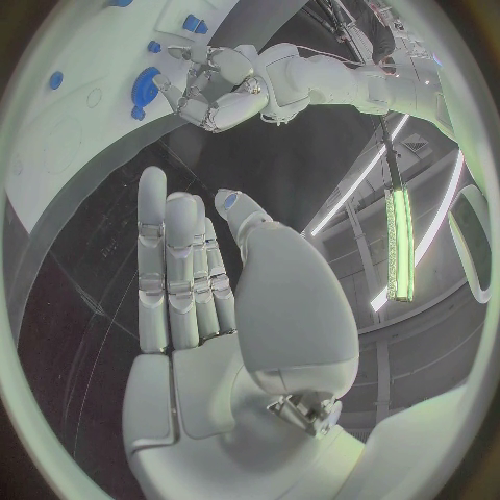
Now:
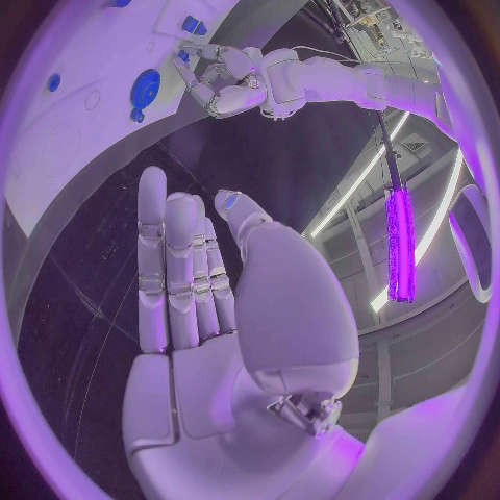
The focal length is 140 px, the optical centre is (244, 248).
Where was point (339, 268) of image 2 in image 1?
[338, 267]
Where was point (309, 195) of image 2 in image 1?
[310, 193]
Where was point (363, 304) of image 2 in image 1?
[362, 304]
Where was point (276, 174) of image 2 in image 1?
[276, 172]
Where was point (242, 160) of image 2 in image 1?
[242, 159]
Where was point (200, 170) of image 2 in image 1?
[200, 168]
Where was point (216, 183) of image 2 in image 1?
[216, 181]
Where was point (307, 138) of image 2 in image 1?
[308, 136]
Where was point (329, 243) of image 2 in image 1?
[329, 242]
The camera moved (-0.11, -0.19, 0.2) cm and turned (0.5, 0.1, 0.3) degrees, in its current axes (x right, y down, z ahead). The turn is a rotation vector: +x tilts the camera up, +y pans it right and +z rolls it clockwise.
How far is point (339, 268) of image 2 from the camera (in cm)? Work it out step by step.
Same point in image 1: (338, 267)
Lens distortion: too large to triangulate
Depth ≈ 231.6 cm
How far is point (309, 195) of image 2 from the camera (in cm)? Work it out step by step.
Same point in image 1: (310, 193)
Lens distortion: too large to triangulate
Depth ≈ 96.6 cm
